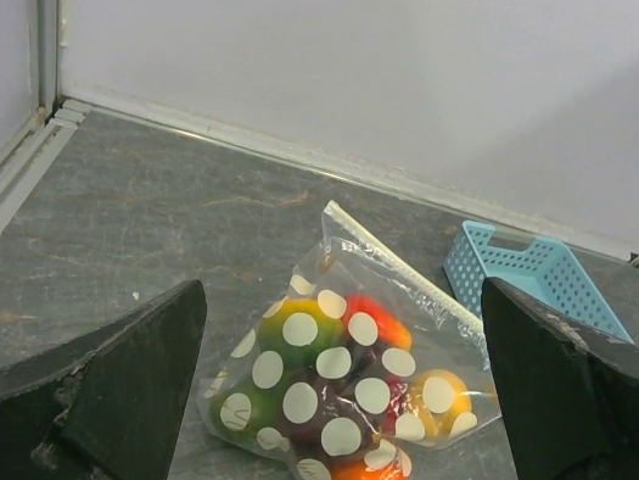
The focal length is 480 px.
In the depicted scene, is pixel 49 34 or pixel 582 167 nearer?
pixel 49 34

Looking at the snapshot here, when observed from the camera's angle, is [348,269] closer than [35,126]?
Yes

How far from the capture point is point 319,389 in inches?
14.56

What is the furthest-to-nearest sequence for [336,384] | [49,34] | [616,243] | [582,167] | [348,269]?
[616,243], [582,167], [49,34], [348,269], [336,384]

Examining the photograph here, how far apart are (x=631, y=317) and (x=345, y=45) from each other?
0.70 meters

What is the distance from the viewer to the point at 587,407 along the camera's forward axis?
0.08 m

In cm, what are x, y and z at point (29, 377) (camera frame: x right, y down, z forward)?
(-4.9, 2.3, 8.3)

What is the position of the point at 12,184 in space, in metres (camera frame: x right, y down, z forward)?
(-0.362, -0.066, 0.579)

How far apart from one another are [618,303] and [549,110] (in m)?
0.38

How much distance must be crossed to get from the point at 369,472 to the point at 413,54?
59.9 centimetres

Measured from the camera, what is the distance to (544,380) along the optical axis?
0.330ft

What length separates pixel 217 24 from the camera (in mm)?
693

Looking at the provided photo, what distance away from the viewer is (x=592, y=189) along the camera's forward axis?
90.2cm

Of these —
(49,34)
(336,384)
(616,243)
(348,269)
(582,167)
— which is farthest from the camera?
(616,243)

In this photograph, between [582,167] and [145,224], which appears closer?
[145,224]

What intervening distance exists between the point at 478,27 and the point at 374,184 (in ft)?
0.99

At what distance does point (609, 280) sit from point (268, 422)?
0.81 metres

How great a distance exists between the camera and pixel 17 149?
2.109ft

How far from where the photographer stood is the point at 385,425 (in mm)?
361

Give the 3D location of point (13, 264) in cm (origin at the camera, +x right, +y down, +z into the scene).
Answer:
(-30.9, 2.5, 49.7)

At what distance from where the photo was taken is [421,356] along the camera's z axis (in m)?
0.42

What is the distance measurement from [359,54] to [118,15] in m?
0.35

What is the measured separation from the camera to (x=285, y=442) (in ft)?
1.21
